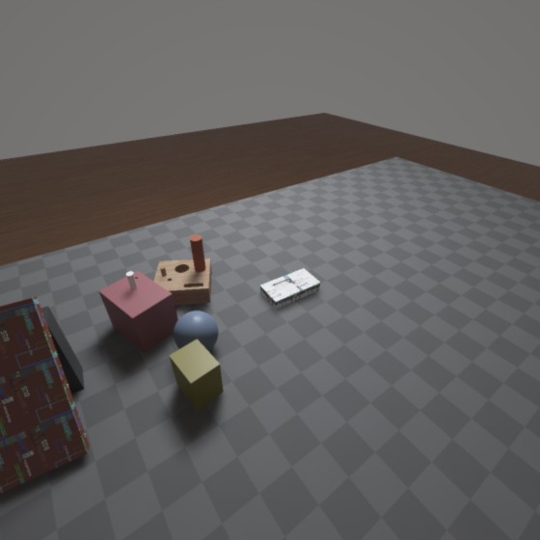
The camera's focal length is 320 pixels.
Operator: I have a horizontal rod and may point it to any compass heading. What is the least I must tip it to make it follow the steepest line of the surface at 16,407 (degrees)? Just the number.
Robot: 56
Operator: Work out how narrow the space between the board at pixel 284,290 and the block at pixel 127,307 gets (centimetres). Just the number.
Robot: 16.2
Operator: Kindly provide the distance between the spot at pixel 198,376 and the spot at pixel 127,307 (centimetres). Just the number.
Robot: 16.1
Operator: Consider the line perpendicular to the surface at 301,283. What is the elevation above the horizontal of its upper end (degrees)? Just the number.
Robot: 90
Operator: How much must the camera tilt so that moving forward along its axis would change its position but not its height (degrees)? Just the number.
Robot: 37
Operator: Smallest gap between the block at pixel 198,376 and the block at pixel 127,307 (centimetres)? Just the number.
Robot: 8.1
